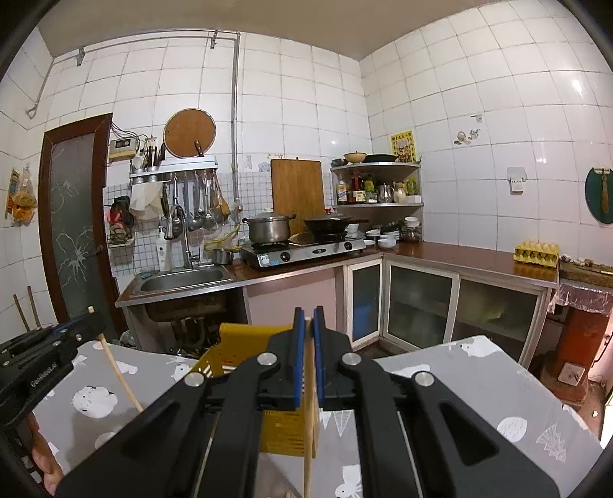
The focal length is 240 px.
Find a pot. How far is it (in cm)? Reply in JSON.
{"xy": [269, 227], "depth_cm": 129.7}
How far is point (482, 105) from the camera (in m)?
1.084
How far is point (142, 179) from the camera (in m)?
1.144
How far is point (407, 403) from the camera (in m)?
0.061
